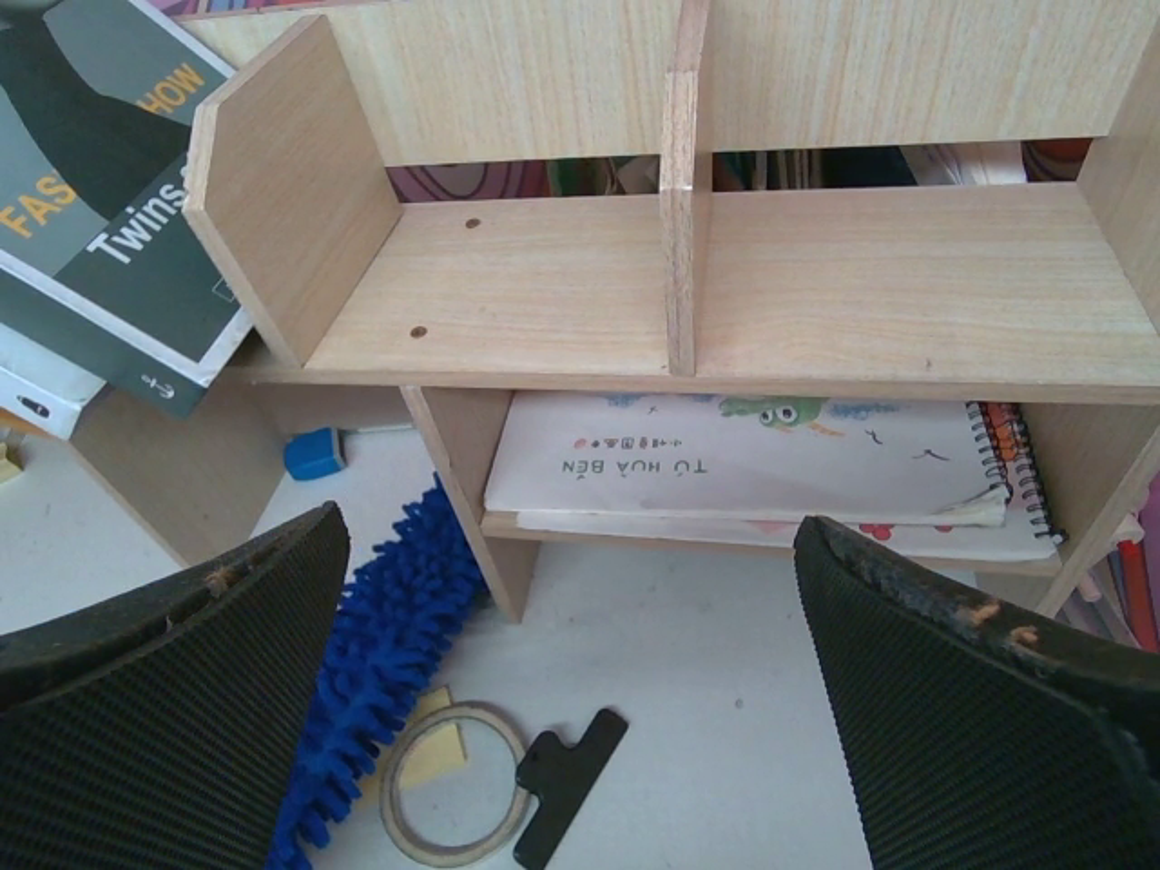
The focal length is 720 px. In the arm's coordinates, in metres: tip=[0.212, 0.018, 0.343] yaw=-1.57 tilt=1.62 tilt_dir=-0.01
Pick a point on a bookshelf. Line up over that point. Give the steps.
Bookshelf: pixel (814, 272)
Going straight down, the gripper lands at: (614, 706)
Error right in the image ≈ 0.101 m
Error up in the image ≈ 0.200 m
Image right, in the arm's axes = (cos(yaw), sin(yaw)) = (cos(-1.57), sin(-1.57)) = (0.001, -1.000)
Image up, in the arm's axes = (-sin(yaw), cos(yaw)) = (1.000, 0.001)
Move = error right * image right + error up * image up = 0.101 * (0.001, -1.000) + 0.200 * (1.000, 0.001) = (0.200, -0.101) m
Goal = tip + move = (0.212, 0.018) + (0.200, -0.101) = (0.412, -0.083) m
Length of the move = sqrt(0.200^2 + (-0.101)^2) = 0.224 m
Already lined up (within 0.02 m)? 0.224 >= 0.02, so no
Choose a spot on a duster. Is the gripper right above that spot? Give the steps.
Duster: pixel (381, 671)
Going straight down, the gripper lands at: (614, 706)
Error right in the image ≈ -0.153 m
Error up in the image ≈ 0.099 m
Image right, in the arm's axes = (cos(yaw), sin(yaw)) = (cos(-1.57), sin(-1.57)) = (0.001, -1.000)
Image up, in the arm's axes = (-sin(yaw), cos(yaw)) = (1.000, 0.001)
Move = error right * image right + error up * image up = -0.153 * (0.001, -1.000) + 0.099 * (1.000, 0.001) = (0.099, 0.153) m
Goal = tip + move = (0.212, 0.018) + (0.099, 0.153) = (0.311, 0.171) m
Length of the move = sqrt(0.099^2 + 0.153^2) = 0.182 m
Lined up (within 0.02 m)? 0.182 >= 0.02, so no
